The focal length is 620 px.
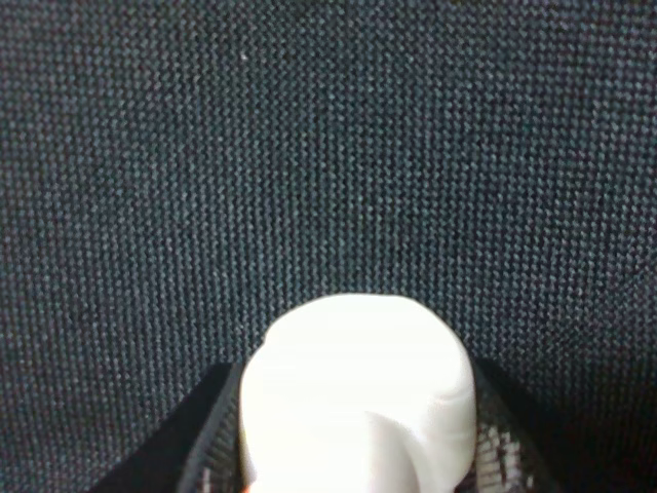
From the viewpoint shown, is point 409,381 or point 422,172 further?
point 422,172

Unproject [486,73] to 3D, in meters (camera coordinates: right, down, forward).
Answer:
(0.029, -0.032, 0.117)

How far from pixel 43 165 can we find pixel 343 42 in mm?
64

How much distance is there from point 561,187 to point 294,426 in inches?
2.69

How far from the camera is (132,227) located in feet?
0.41

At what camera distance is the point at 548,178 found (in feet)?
0.40

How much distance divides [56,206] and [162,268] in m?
0.02

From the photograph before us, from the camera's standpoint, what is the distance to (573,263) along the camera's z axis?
124 mm

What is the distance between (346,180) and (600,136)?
4.8 centimetres

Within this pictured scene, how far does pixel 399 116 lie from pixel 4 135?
0.253 ft

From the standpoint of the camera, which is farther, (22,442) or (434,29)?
(22,442)

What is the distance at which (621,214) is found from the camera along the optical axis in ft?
0.40

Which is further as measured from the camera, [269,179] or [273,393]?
[269,179]

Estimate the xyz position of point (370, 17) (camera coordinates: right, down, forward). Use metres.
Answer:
(0.007, -0.042, 0.116)

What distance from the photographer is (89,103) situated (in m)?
0.12

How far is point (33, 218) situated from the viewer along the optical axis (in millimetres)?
127

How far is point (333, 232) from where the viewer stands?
125mm

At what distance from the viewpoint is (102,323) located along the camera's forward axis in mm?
131

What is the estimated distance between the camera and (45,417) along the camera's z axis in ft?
0.45

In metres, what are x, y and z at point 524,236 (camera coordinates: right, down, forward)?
(0.038, -0.002, 0.124)

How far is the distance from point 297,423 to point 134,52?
0.07 metres
